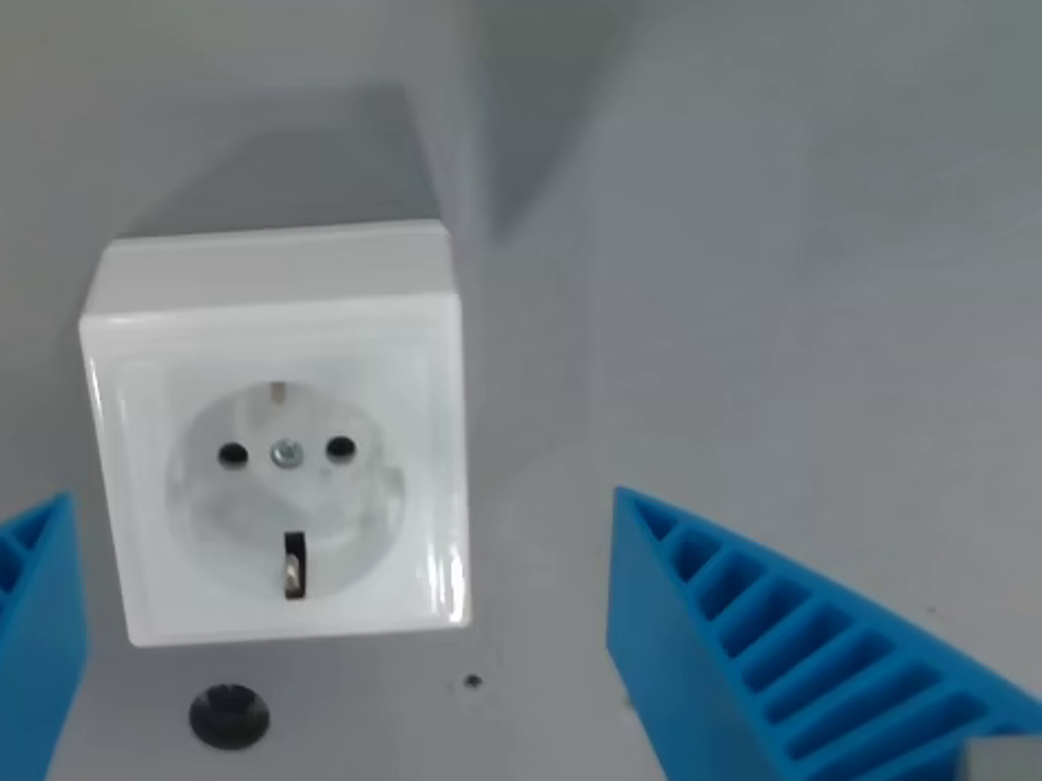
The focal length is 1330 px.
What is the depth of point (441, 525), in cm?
22.6
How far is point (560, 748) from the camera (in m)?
0.30
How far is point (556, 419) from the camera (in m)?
0.27
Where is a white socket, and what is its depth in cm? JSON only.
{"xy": [277, 368], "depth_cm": 21.3}
